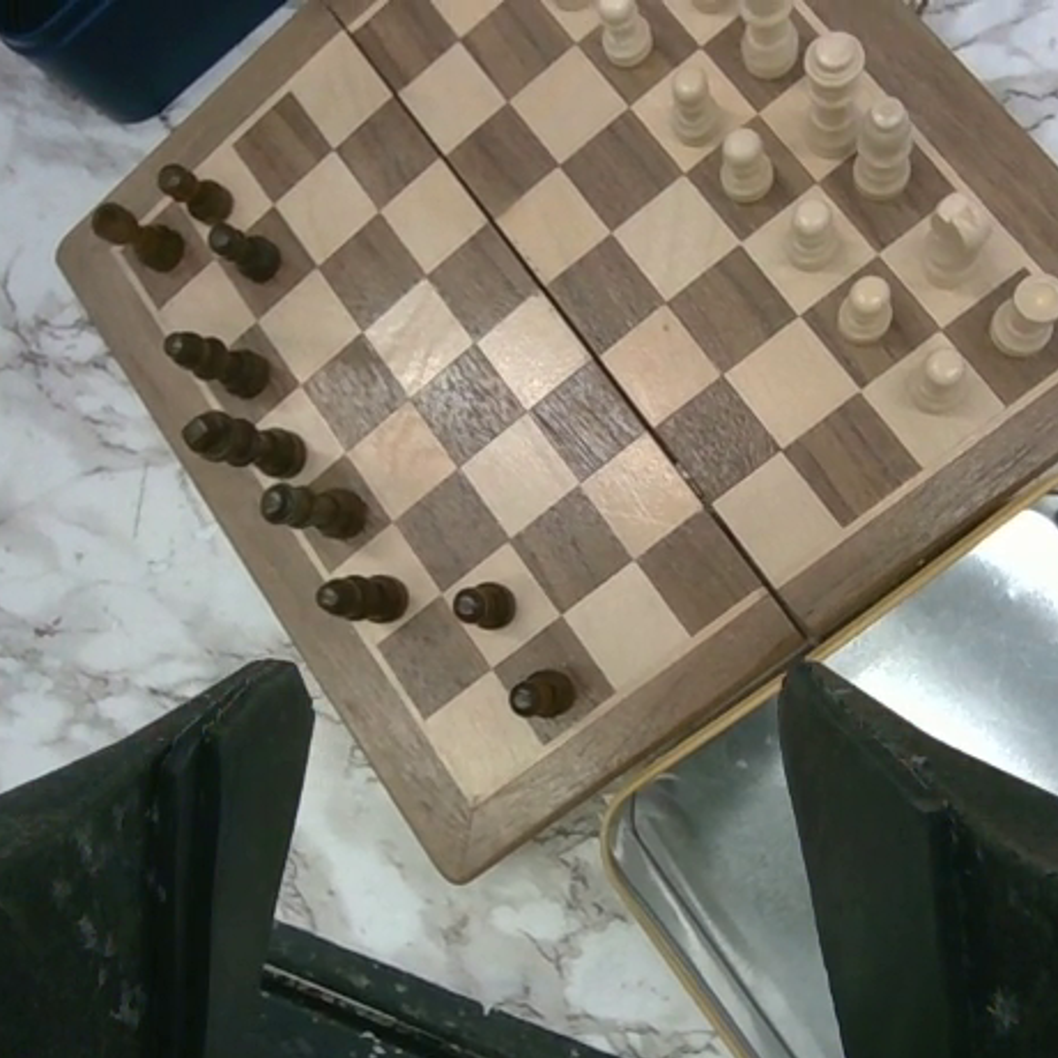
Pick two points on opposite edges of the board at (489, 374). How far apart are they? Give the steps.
True span ≈ 28.6 cm
Edges: (239, 552), (946, 51)
Span in pixels = √((946 - 239)² + (552 - 51)²) = 867 px
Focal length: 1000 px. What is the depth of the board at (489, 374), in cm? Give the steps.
Depth = focal length · true span / span in pixels = 1000 · 28.6 / 867 = 33.0 cm
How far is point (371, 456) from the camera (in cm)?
34.6
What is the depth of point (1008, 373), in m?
0.296
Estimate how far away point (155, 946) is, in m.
0.097
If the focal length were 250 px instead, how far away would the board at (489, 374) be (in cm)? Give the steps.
Depth = focal length · true span / span in pixels = 250 · 28.6 / 867 = 8.2 cm
